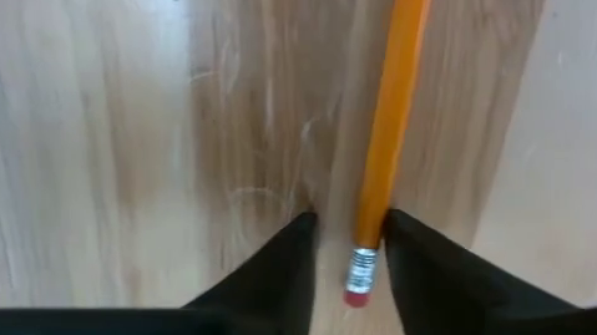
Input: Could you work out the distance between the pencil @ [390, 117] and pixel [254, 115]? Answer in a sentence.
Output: The straight-line distance between the pencil @ [390, 117] and pixel [254, 115] is 2.9 centimeters.
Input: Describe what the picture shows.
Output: An orange pencil with a silver metal band and a reddish eraser lies over a shiny wood-grain surface, with its eraser end between two black gripper fingers.
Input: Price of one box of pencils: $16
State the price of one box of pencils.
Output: $16
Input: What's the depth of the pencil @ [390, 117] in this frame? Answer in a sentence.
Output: The distance from the camera to the pencil @ [390, 117] is 8.5 centimeters.
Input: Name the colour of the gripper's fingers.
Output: Black
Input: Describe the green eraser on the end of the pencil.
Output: The eraser on the end of the pencil is not green but pinkish-red.
